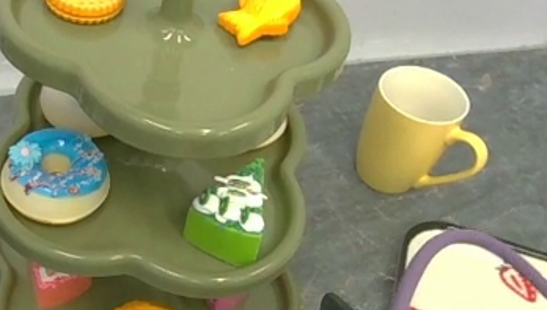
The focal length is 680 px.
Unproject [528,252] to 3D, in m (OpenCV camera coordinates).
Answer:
(0.230, 0.093, 0.683)

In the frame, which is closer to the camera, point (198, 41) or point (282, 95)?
point (282, 95)

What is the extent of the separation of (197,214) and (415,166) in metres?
0.302

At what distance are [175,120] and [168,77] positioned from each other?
0.037 metres

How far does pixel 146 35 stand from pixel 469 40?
63.1 cm

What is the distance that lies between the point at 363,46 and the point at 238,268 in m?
0.504

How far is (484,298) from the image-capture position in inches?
24.69

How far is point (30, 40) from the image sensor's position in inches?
13.60

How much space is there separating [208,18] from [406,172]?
0.319m

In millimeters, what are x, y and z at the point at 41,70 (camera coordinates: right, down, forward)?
(-120, -45, 344)

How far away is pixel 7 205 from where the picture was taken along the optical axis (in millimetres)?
407

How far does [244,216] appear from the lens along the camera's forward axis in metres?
0.414

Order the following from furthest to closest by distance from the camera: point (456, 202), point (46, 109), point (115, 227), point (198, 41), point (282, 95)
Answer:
point (456, 202) → point (46, 109) → point (115, 227) → point (198, 41) → point (282, 95)

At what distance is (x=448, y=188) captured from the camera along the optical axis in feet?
2.384

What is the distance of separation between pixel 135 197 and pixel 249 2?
142 millimetres

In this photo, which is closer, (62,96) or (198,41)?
(198,41)

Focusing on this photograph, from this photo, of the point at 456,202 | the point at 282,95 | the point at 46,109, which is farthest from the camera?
the point at 456,202

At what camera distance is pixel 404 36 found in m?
0.890

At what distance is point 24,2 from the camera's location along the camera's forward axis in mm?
380

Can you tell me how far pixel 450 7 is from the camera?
34.86 inches

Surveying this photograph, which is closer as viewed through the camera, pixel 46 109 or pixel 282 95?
pixel 282 95

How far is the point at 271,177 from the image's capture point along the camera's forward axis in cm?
48.6

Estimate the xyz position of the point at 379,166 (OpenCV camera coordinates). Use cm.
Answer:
(9.5, 1.2, 67.8)
